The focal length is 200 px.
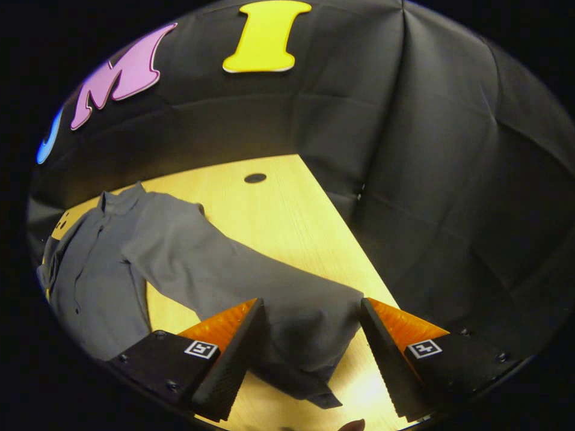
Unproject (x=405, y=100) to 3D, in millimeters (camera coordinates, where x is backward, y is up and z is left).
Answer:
(-316, 322, -271)

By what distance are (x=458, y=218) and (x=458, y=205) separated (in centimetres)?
3.5

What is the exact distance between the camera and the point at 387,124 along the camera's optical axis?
395mm

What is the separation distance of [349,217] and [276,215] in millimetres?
355

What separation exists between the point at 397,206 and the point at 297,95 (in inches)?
15.98

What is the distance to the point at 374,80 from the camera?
0.345 metres

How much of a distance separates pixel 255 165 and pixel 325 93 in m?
0.288

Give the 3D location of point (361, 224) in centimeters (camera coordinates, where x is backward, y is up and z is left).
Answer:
(-54.7, -3.0, -22.1)

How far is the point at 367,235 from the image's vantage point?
1.738 feet

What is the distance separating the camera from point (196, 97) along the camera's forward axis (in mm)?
336

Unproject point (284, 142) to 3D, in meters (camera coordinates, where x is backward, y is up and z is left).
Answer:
(-0.512, 0.234, 0.012)

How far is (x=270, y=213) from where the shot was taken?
0.320 meters

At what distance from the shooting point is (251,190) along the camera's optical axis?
0.387m

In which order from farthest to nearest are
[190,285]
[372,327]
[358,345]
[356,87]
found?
1. [356,87]
2. [190,285]
3. [358,345]
4. [372,327]

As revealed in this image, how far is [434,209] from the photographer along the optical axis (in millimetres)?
352

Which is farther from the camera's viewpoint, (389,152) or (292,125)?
(292,125)

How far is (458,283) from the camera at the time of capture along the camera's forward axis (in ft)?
1.092

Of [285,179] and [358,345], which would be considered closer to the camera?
[358,345]

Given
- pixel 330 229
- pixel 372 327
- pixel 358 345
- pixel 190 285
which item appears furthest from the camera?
pixel 330 229

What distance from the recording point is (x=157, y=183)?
1.527ft

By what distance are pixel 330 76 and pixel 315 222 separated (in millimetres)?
414

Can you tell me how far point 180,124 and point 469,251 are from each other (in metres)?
0.805

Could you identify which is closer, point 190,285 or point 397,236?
point 190,285
